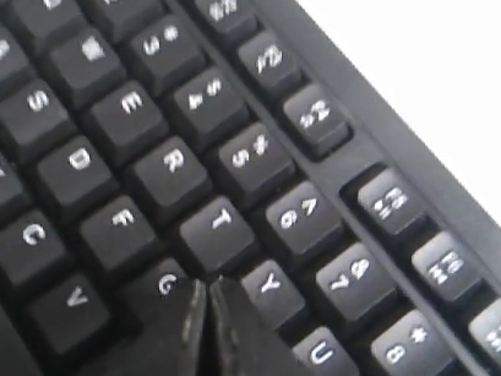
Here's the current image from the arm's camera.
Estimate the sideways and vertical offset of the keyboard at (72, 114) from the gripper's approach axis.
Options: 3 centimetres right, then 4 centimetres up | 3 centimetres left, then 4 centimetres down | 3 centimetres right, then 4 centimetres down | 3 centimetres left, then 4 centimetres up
3 centimetres left, then 4 centimetres up
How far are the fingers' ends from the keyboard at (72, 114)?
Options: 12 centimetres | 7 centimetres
7 centimetres
